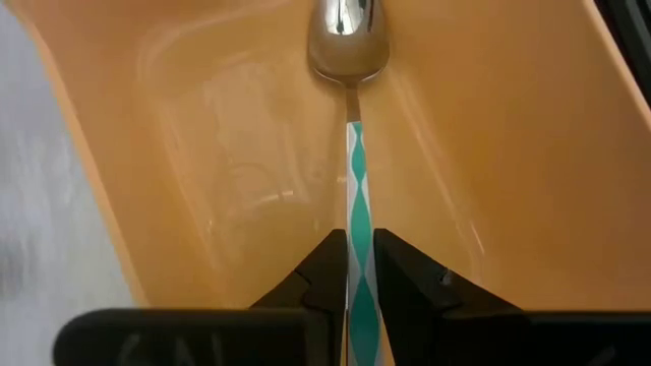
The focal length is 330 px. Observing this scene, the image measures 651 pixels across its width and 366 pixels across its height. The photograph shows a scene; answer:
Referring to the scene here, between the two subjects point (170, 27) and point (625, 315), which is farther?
point (170, 27)

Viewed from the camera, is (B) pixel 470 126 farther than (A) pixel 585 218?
Yes

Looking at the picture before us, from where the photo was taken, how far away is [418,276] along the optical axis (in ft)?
0.233

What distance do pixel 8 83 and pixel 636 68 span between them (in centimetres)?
30.9

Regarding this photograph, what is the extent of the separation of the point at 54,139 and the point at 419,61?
16.4cm

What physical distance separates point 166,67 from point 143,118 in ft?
0.092

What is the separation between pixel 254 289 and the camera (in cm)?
13.9

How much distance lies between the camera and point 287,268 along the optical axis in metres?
0.142

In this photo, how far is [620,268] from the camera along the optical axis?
0.332 feet

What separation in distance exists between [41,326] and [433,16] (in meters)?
0.202

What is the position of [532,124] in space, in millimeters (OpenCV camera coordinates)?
(72, -21, 114)

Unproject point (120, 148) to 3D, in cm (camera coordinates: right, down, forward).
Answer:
(-6.9, -1.2, 10.9)

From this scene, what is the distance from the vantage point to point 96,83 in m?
0.110

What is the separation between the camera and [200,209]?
139mm

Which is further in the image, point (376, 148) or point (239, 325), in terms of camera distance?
point (376, 148)

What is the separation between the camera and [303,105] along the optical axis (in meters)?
0.153

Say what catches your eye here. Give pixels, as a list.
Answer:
- teal-and-white spoon (354, 153)

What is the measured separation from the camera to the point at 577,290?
0.117 metres
